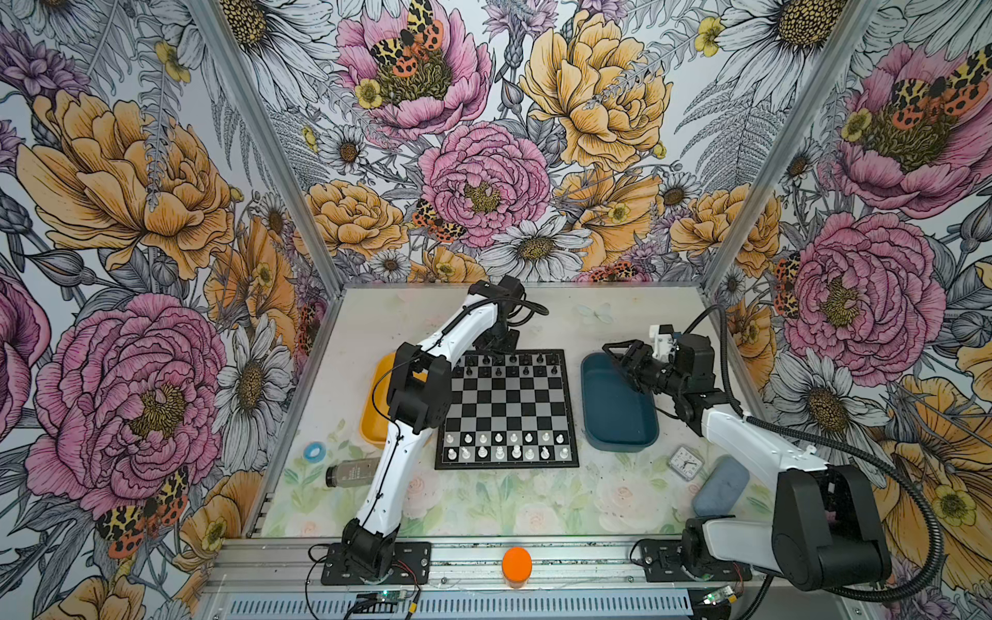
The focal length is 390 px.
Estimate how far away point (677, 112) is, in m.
0.886
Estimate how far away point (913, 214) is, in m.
0.651
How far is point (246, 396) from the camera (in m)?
0.854
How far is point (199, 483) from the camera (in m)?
0.722
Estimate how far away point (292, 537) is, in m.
0.789
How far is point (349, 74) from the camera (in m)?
0.823
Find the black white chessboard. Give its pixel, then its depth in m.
(505, 408), 0.947 m
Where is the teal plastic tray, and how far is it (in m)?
(620, 416), 0.930 m
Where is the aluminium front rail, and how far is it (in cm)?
(264, 564), 76.9 cm
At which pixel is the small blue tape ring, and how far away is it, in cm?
(314, 452), 89.0 cm
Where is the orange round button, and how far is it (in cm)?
(516, 563), 67.0 cm
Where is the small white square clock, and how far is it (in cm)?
(684, 462), 86.3 cm
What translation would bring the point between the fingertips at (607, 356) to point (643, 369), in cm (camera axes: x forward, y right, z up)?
-9.2, 4.7, -1.8
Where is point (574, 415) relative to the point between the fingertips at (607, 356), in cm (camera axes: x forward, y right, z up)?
7.9, -6.0, -15.1
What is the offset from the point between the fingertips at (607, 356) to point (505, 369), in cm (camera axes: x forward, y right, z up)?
14.6, -22.9, -4.6
